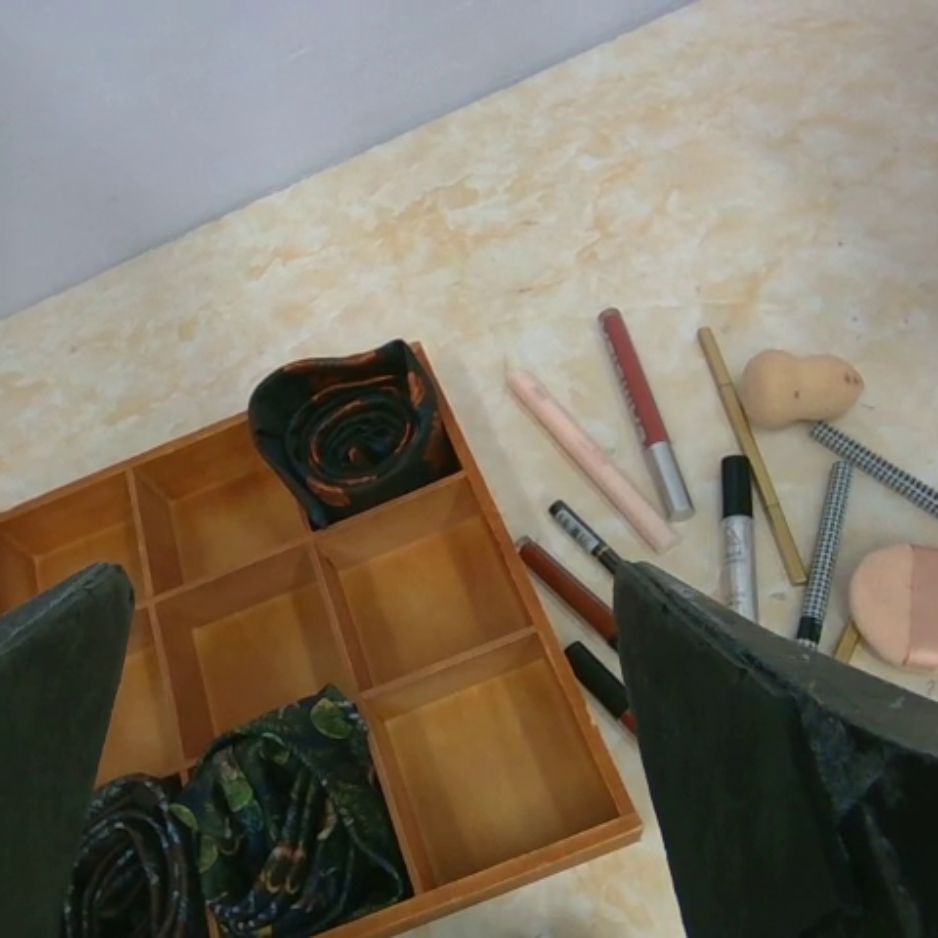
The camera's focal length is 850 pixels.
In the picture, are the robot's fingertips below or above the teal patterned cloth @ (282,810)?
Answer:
above
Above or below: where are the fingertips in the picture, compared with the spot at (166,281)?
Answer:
below
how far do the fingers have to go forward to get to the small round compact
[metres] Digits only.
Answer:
0.110
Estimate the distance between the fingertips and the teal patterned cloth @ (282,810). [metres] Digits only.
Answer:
0.219
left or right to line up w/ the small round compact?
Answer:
right
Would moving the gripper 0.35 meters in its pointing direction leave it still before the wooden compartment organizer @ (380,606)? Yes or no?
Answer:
no
